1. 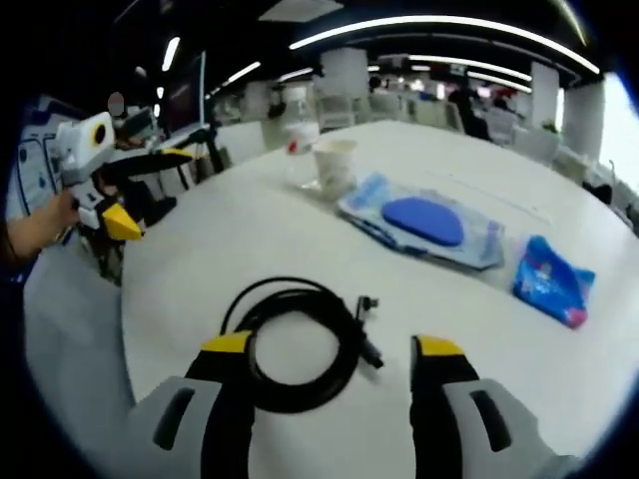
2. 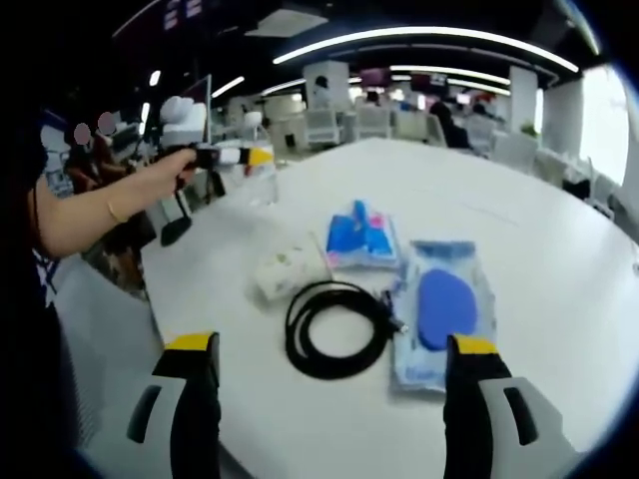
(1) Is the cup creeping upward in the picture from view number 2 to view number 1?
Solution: yes
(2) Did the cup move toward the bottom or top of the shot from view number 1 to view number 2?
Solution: bottom
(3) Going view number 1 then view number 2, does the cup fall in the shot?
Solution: yes
